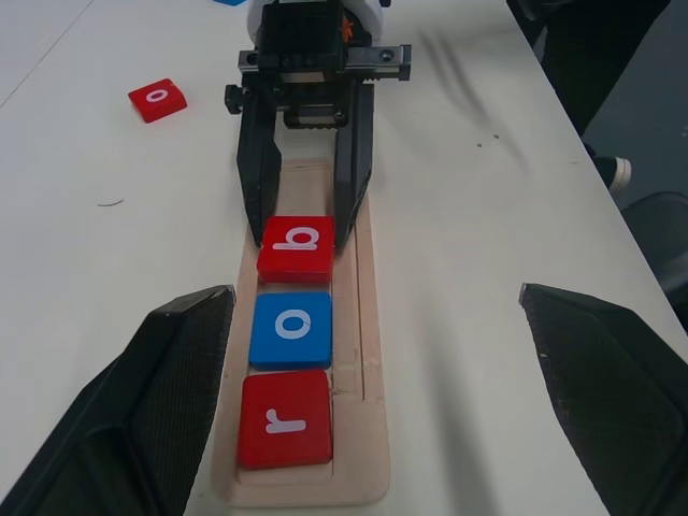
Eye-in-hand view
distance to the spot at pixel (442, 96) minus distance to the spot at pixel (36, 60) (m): -0.051
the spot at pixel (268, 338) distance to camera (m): 0.154
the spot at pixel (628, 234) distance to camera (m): 0.197
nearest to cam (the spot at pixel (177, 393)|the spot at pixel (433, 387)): spot at pixel (177, 393)
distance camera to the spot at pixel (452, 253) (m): 0.194
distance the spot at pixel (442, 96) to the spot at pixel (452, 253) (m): 0.123
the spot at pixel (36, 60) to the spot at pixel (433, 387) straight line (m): 0.367
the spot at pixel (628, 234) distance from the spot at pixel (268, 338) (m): 0.171
